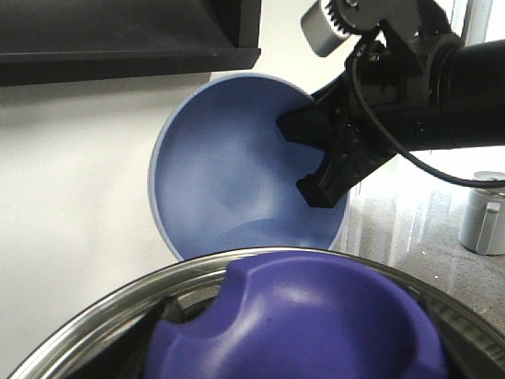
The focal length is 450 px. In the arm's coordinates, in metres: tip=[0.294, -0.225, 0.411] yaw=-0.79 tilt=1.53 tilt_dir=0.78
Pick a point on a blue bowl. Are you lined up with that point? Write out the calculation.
Blue bowl: pixel (311, 349)
Spot straight below the gripper: (293, 331)
Error right in the image ≈ 0.003 m
Error up in the image ≈ -0.024 m
Image right, in the arm's axes = (cos(yaw), sin(yaw)) = (cos(-0.79), sin(-0.79)) = (0.704, -0.710)
Image up, in the arm's axes = (-sin(yaw), cos(yaw)) = (0.710, 0.704)
Move = error right * image right + error up * image up = 0.003 * (0.704, -0.710) + (-0.024) * (0.710, 0.704) = (-0.015, -0.019) m
Target = tip + move = (0.294, -0.225) + (-0.015, -0.019) = (0.279, -0.244) m
Distance to move = sqrt((-0.015)^2 + (-0.019)^2) = 0.024 m
Lined up (within 0.02 m)? 0.024 >= 0.02, so no
